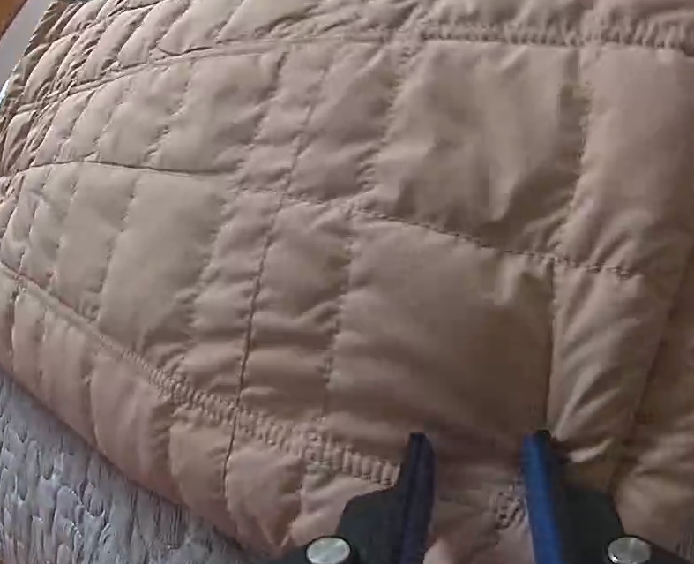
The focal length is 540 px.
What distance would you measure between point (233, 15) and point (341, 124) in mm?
98

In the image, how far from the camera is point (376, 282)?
5.29 inches

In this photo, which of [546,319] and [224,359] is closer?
[546,319]

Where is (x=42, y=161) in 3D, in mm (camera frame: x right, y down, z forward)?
(-183, -71, 276)

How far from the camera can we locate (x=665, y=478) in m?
0.095

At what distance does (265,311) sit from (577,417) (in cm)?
8.8

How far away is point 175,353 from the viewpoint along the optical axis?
6.79 inches

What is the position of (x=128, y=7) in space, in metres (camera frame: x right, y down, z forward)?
(-0.152, -0.175, 0.299)

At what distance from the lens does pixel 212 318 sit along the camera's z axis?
0.164 metres

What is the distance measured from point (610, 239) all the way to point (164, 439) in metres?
0.149

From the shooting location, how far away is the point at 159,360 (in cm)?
17.7

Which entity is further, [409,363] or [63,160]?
[63,160]

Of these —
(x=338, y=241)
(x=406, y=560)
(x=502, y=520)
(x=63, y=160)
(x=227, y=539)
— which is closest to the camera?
(x=406, y=560)

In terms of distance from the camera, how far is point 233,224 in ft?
0.551

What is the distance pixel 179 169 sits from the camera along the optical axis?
7.51 inches

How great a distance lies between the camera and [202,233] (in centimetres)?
17.5

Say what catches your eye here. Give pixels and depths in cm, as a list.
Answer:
- jacket [393, 166]: 14.0 cm

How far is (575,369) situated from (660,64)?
0.075 metres
